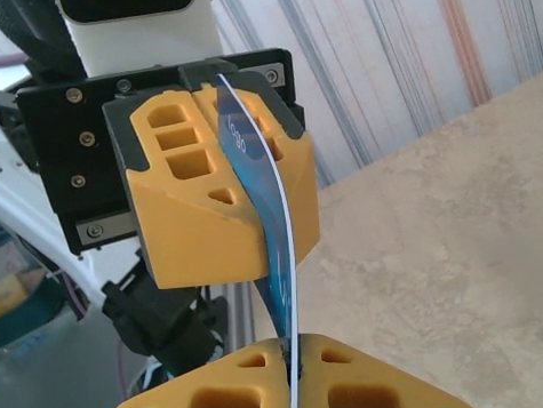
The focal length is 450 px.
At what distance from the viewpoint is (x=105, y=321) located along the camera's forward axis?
0.733 meters

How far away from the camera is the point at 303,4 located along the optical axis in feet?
2.170

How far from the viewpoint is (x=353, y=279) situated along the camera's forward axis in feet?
1.696

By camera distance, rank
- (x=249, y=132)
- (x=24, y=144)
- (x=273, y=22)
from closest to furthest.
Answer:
(x=249, y=132) < (x=24, y=144) < (x=273, y=22)

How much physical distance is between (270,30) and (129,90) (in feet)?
1.864

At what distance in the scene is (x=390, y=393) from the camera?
0.069 meters

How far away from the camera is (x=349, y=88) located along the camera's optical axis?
0.724m

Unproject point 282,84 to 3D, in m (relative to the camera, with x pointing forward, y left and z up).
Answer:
(0.184, -0.005, 0.049)

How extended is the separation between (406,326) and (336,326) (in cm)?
7.7

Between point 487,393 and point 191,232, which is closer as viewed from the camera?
point 191,232

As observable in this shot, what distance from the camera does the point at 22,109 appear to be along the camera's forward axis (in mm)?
144

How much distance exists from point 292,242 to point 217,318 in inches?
18.74

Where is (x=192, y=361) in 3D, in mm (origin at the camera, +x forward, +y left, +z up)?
(484, 83, -167)

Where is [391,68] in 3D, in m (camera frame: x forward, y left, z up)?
(0.714, -0.194, 0.220)

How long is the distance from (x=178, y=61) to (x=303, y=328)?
38.5 centimetres

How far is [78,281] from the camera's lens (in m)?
0.439

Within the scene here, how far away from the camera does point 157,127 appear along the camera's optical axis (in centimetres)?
13.4

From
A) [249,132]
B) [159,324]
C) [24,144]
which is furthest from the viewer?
[159,324]

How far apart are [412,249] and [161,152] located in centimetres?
43.5

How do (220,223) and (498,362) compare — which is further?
(498,362)

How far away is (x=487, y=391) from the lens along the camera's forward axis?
1.102 feet

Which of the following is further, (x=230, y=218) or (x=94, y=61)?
(x=94, y=61)

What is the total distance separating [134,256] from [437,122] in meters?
0.555
